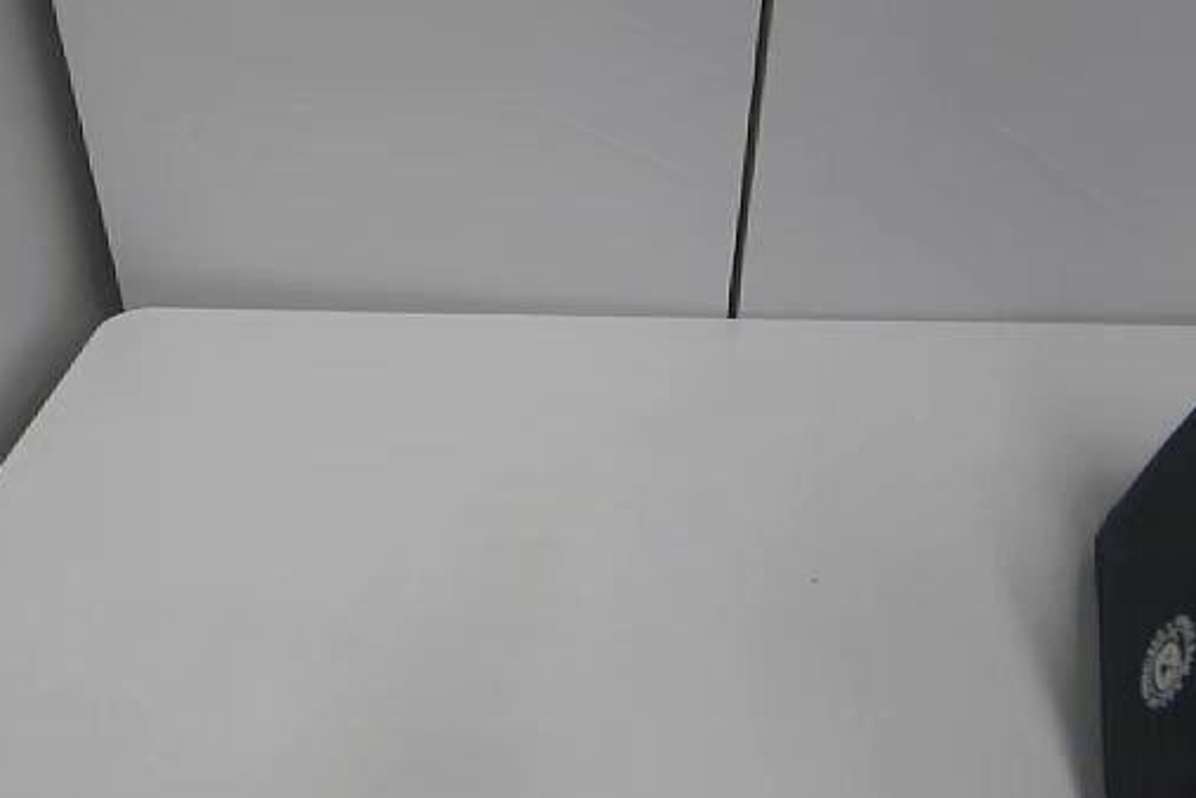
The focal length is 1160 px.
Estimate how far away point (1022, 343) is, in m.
0.741
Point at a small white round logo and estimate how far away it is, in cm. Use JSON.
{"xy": [1168, 657], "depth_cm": 44.3}
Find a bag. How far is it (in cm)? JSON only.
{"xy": [1194, 546], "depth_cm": 44.6}
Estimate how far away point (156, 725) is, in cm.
51.2
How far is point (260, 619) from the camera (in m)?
0.562
